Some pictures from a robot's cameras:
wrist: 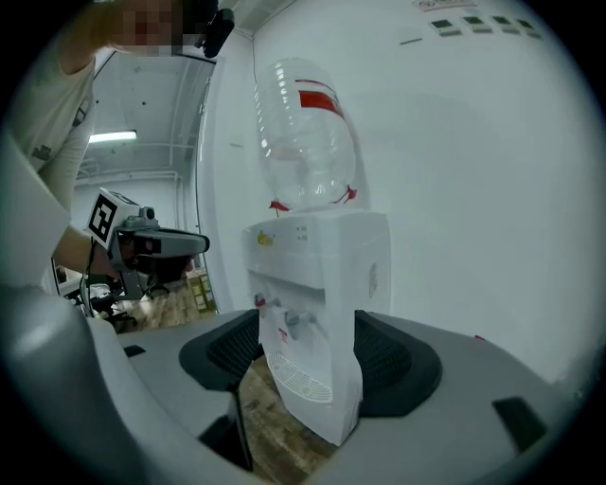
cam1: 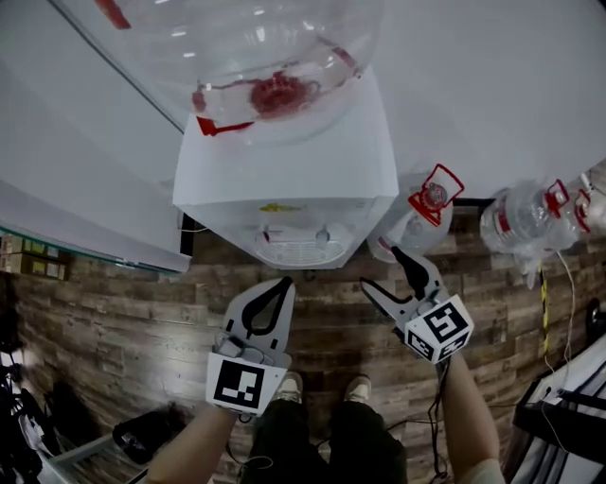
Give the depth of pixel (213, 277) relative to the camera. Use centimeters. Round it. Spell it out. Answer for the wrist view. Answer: sixty-nine centimetres
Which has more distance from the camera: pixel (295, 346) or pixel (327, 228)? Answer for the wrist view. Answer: pixel (295, 346)
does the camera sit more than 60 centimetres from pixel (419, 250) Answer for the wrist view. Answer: no
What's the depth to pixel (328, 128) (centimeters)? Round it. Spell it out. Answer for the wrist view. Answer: twenty-four centimetres
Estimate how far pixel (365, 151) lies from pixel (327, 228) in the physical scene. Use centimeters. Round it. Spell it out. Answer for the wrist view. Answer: thirty-three centimetres
